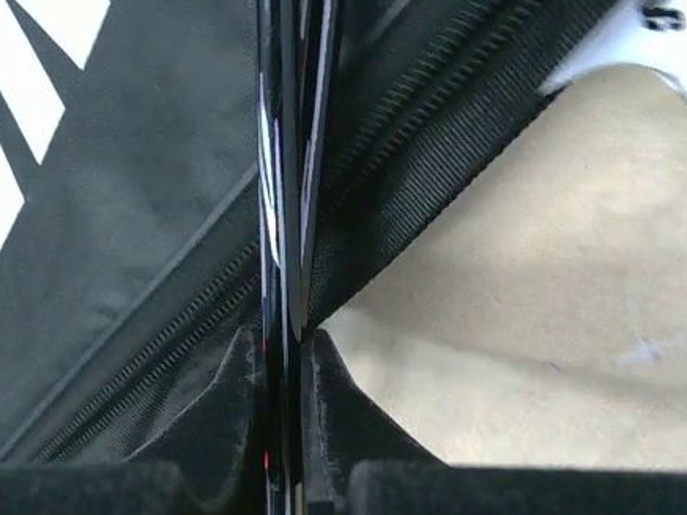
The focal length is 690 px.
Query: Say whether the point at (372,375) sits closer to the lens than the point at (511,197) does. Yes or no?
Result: No.
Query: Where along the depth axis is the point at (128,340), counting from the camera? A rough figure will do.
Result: 154 mm.
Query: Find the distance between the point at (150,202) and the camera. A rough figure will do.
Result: 143 mm.
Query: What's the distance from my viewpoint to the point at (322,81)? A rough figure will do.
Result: 113 mm.
